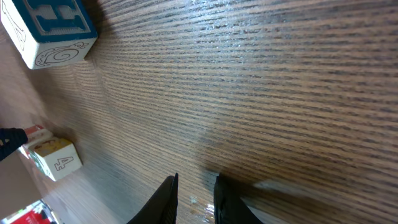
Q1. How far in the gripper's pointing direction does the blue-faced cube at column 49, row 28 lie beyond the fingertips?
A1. Roughly 0.028 metres ahead of the tips.

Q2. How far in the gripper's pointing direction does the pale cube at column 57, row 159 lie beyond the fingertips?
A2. Roughly 0.091 metres ahead of the tips.

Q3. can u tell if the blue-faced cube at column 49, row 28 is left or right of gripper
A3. Hmm, left.

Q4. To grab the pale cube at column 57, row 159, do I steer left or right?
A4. Left, I think.

